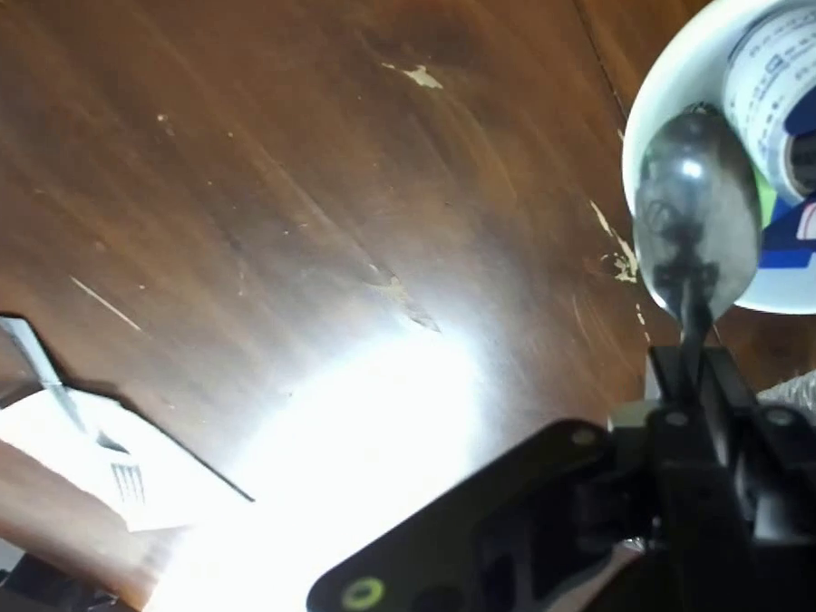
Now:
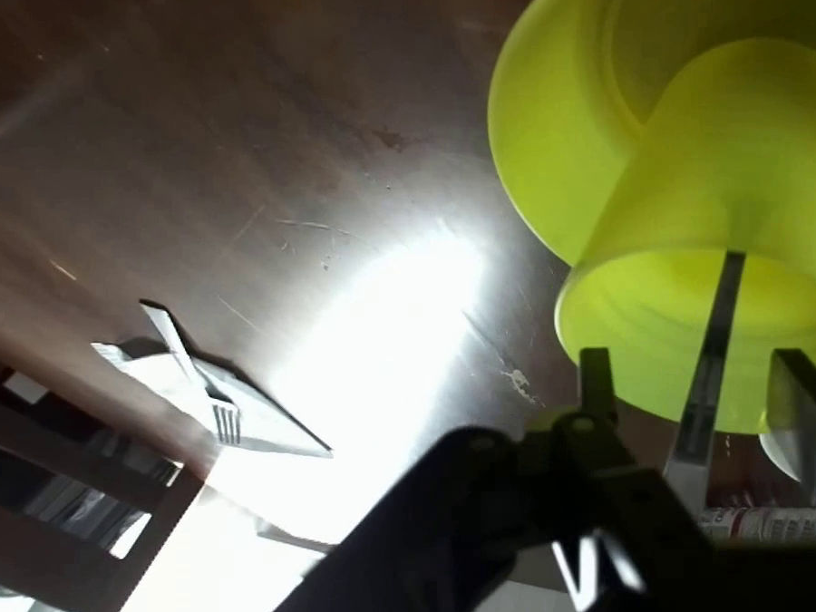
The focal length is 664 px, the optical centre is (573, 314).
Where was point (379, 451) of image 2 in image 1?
[300, 479]
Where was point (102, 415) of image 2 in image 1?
[7, 531]
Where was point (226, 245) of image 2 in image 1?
[50, 179]
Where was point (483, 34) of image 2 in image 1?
out of view
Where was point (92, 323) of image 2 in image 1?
out of view
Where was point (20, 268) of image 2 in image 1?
out of view
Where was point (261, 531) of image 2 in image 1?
out of view
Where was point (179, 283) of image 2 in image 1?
[22, 264]
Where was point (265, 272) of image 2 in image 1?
[100, 210]
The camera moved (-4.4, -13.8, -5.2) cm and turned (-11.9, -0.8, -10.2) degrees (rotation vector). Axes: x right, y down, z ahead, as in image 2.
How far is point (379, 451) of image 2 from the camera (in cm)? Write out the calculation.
Same point in image 1: (300, 479)
Lens distortion: small
Without the rotation = (300, 479) rotated by (11.9, 0.8, 10.2) degrees = (304, 290)
Parallax in y = 290 - 451 = -161 px
Pixels from centre = 290 - 314 = -24 px
Depth = (focal length * move down - pixels from centre * move ahead) / parallax = (664 * (-13.8) - (-24) * (-5.2)) / (-161) = (-9163.2 - 124.8) / (-161) = -9288 / (-161) = 57.7 cm
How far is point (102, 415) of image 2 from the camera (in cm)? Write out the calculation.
Same point in image 1: (7, 531)
Lens distortion: small
Without the rotation = (7, 531) rotated by (11.9, 0.8, 10.2) degrees = (23, 288)
Parallax in y = 288 - 415 = -127 px
Pixels from centre = 288 - 314 = -26 px
Depth = (focal length * move down - pixels from centre * move ahead) / parallax = (664 * (-13.8) - (-26) * (-5.2)) / (-127) = (-9163.2 - 135.2) / (-127) = -9298.4 / (-127) = 73.2 cm
